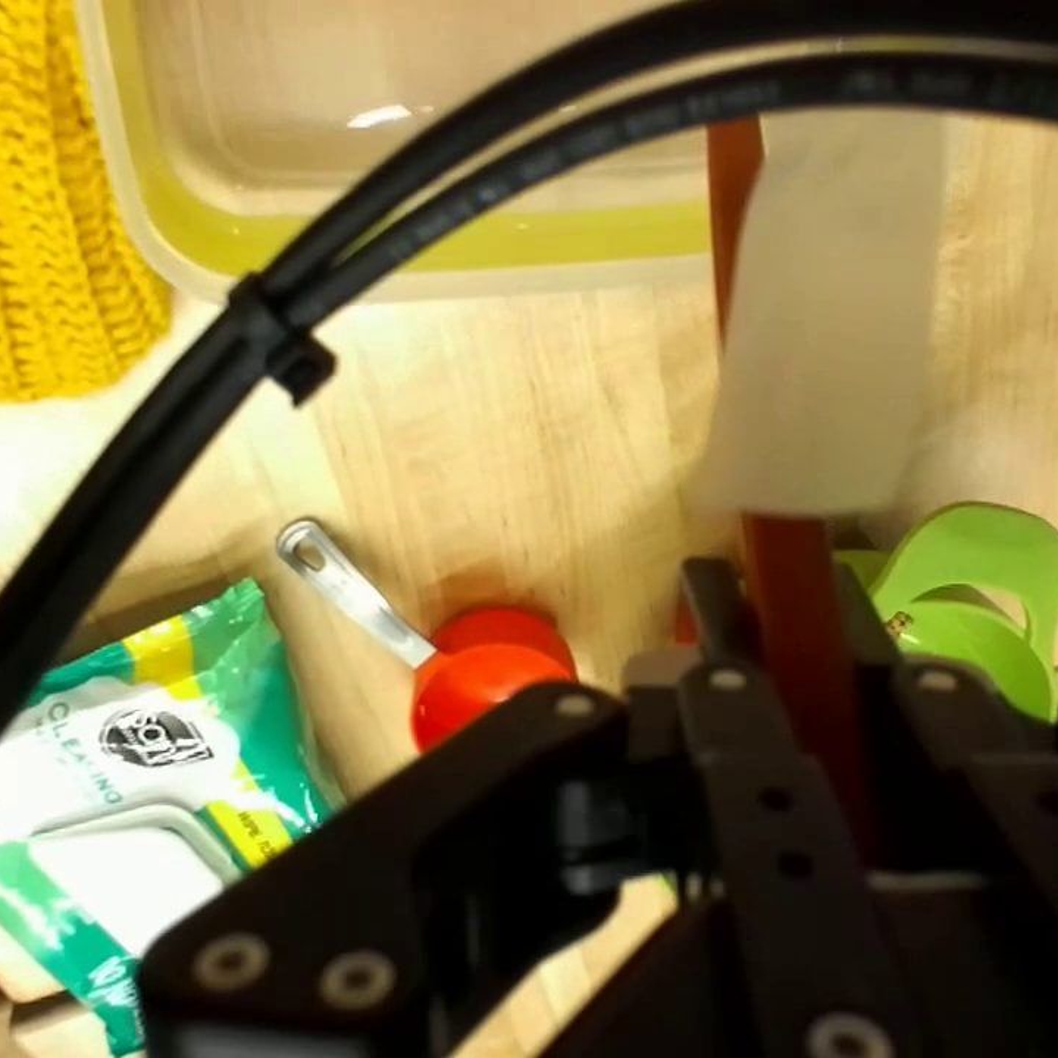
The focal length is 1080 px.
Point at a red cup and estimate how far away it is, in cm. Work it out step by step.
Pixel: (500, 644)
Edges: (415, 695), (554, 628)
Span in pixels = √((554 − 415)² + (695 − 628)²) = 154 px
Physical span ≈ 6.4 cm
Depth = focal length × physical span / span in pixels = 1080 × 6.4 / 154 = 44.9 cm
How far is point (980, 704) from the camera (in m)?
0.124
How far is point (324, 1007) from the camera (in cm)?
8.3
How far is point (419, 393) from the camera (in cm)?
40.2
